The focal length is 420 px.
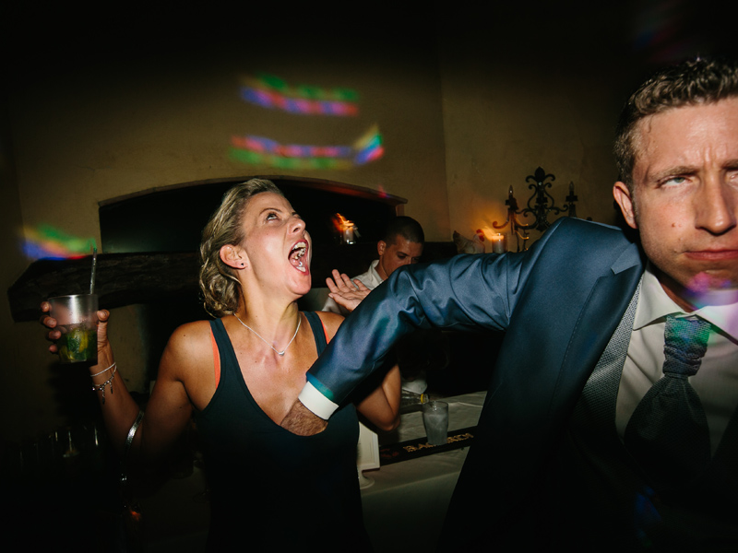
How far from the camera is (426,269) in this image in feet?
4.89

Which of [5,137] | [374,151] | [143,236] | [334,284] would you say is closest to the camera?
[334,284]

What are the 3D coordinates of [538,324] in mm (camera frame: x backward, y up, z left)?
(-1222, -142, -496)

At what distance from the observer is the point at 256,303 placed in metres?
1.76

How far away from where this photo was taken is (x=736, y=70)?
3.18ft

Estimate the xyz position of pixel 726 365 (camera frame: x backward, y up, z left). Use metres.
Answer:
(-1.23, -0.26, -1.05)

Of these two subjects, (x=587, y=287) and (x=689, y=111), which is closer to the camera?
(x=689, y=111)

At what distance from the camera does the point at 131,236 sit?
4.09m

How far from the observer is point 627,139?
3.88 ft

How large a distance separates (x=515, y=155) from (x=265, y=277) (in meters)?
5.01

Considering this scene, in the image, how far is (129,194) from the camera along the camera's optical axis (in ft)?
13.0

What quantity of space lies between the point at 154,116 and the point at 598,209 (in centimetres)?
584

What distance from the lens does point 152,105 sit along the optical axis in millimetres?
4107

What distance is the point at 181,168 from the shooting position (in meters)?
4.17

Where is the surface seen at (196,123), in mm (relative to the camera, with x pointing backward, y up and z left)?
(-4254, 1554, 1751)

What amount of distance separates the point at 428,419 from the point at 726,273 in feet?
4.90

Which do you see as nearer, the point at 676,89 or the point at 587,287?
the point at 676,89

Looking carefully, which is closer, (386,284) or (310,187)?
(386,284)

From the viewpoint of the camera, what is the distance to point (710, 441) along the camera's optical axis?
3.99 feet

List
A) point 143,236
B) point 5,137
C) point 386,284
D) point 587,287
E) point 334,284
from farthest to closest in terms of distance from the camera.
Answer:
1. point 143,236
2. point 5,137
3. point 334,284
4. point 386,284
5. point 587,287

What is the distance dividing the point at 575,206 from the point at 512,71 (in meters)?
2.08

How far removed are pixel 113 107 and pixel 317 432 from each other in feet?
13.0

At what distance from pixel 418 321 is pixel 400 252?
7.88ft
